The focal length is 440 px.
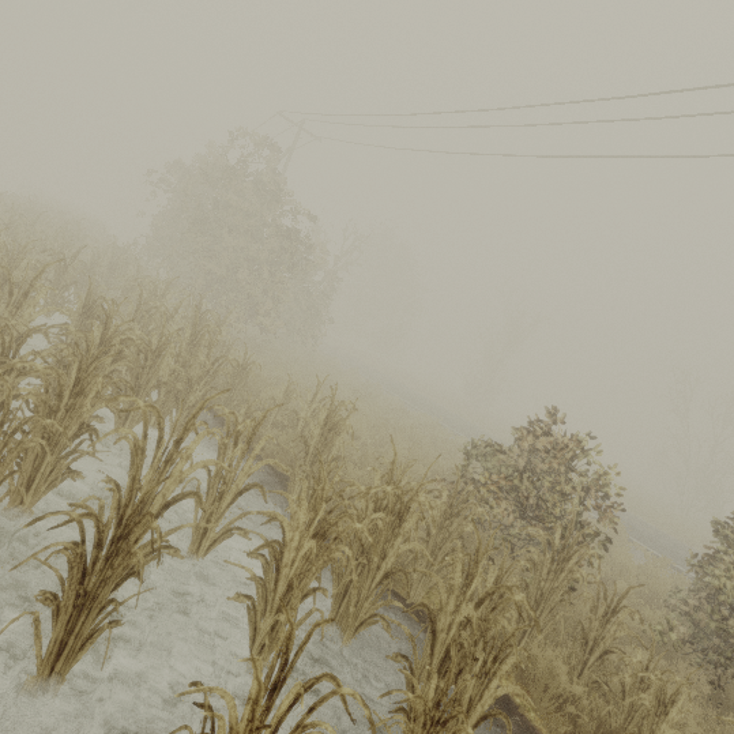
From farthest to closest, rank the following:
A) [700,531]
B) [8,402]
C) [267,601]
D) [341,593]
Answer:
[700,531] → [341,593] → [267,601] → [8,402]

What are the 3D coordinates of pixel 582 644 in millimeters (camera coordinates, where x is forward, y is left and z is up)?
(5086, -2497, -3192)

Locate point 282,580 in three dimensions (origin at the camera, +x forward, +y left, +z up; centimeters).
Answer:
(382, 69, -178)

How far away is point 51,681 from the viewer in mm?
3069

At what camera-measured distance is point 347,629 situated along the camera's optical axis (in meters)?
4.41

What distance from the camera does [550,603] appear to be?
510cm

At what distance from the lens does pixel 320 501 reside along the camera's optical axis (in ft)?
12.3

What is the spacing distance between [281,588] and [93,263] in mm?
12817

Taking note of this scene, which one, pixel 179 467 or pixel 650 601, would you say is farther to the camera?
pixel 650 601

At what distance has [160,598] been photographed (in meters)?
4.24

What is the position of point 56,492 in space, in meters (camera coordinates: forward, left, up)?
(5.06, 3.37, -1.35)

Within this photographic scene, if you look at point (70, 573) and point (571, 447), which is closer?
point (70, 573)

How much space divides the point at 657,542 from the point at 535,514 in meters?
12.0

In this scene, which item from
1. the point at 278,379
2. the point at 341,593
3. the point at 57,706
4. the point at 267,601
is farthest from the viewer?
the point at 278,379

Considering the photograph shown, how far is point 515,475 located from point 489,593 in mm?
3502

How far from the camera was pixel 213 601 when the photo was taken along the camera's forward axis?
4454mm

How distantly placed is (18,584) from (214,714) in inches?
113

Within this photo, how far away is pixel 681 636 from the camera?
657 cm

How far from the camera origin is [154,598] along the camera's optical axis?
421cm

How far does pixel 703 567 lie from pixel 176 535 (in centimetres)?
807

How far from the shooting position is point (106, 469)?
5.86 m

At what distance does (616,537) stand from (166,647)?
13.7 meters

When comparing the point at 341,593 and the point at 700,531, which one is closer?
the point at 341,593
